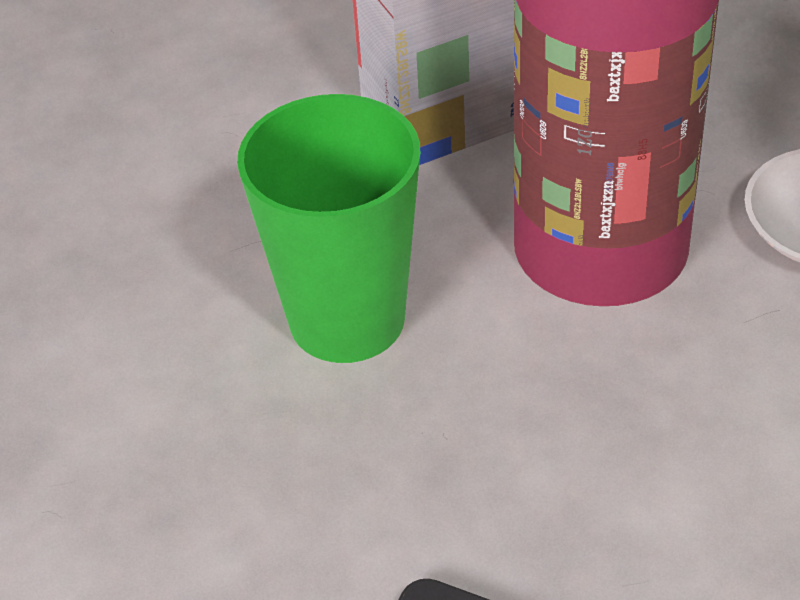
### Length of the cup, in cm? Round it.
It's about 12 centimetres long.

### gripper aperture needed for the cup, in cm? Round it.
7 centimetres wide.

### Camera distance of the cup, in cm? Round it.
Maybe 68 centimetres.

